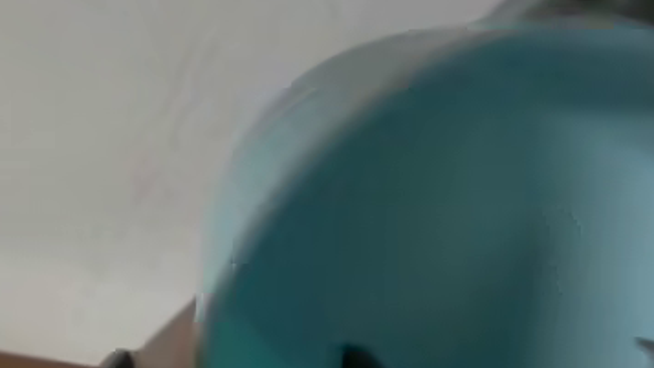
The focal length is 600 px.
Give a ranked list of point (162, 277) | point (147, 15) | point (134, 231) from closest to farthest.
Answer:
1. point (147, 15)
2. point (134, 231)
3. point (162, 277)

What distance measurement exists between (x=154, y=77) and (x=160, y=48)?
0.032m

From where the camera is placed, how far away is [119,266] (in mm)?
738

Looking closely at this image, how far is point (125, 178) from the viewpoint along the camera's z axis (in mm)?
543

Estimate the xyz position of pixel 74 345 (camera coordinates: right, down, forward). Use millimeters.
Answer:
(-498, 320, 1110)

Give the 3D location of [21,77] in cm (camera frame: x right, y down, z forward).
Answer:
(-22.7, -7.9, 41.1)

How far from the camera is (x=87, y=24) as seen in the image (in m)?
0.368

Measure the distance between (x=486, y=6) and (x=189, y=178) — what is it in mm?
298

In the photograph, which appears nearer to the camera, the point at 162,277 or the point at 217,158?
the point at 217,158

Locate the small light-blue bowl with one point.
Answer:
(490, 257)

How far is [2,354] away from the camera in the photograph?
122.2cm

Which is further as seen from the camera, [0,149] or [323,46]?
[0,149]

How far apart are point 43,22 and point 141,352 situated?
0.870 metres

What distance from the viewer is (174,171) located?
530 mm

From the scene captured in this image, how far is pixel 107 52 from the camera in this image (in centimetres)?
39.1

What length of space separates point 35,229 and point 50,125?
0.234 metres

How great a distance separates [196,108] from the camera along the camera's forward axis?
1.477 ft

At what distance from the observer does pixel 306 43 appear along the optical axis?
1.285ft
